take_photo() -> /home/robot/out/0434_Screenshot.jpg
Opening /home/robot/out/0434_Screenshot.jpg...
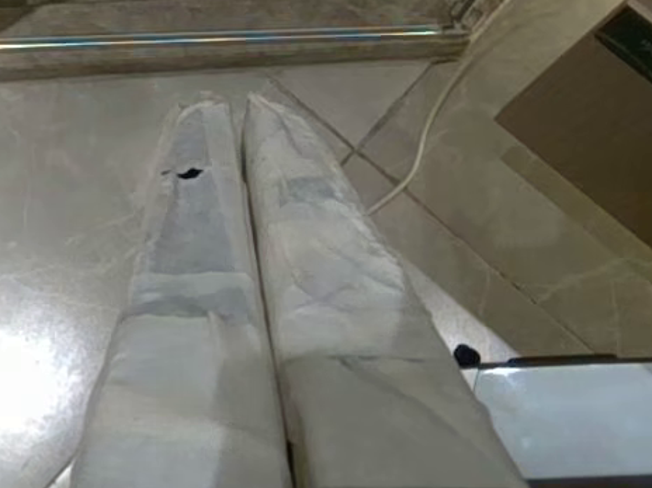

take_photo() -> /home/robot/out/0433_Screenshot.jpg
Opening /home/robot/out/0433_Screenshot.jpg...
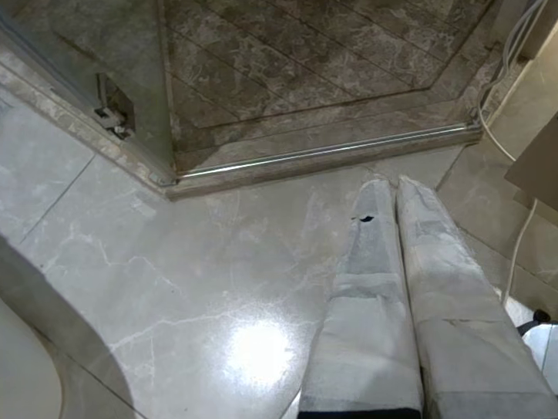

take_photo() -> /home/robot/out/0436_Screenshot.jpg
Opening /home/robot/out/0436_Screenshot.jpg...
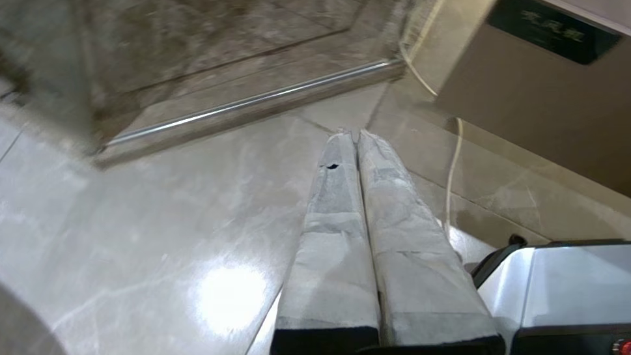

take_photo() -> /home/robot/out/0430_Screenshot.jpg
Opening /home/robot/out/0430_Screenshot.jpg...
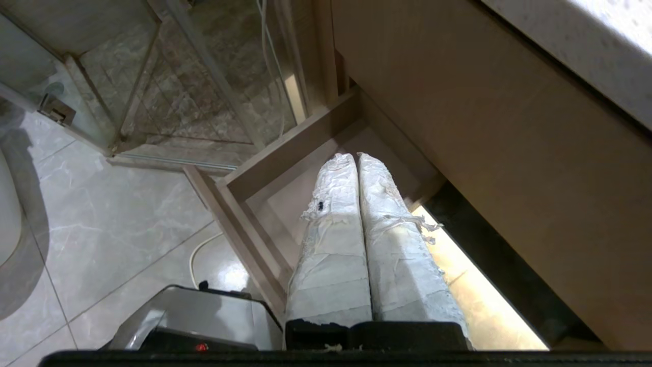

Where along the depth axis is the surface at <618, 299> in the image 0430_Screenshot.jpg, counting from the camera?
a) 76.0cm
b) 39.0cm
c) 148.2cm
b)
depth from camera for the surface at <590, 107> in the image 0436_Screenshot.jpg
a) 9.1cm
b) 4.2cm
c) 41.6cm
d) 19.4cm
c)
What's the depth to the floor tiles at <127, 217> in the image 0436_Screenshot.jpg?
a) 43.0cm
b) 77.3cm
b)
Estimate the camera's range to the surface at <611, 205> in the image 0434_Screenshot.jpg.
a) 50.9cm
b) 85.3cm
b)
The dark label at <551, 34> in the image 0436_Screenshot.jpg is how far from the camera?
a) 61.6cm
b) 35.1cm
b)
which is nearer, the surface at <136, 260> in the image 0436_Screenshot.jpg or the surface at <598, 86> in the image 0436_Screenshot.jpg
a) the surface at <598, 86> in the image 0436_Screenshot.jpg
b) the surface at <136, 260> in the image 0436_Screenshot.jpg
a)
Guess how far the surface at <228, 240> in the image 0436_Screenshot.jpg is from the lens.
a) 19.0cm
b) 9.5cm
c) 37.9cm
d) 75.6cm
d)
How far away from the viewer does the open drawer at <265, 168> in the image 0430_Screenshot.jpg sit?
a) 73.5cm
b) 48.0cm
a)
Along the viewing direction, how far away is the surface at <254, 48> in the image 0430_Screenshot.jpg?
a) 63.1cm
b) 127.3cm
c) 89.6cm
b)
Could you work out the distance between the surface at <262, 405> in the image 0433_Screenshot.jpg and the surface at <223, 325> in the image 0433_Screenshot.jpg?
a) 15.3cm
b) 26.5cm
a)
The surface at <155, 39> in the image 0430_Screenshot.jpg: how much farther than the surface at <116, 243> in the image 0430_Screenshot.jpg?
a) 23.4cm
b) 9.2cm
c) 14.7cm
a)
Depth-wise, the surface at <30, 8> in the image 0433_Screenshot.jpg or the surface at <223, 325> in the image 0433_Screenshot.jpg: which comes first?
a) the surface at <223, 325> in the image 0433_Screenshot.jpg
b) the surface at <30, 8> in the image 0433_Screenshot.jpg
b)
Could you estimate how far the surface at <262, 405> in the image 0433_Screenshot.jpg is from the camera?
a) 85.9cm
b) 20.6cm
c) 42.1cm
a)
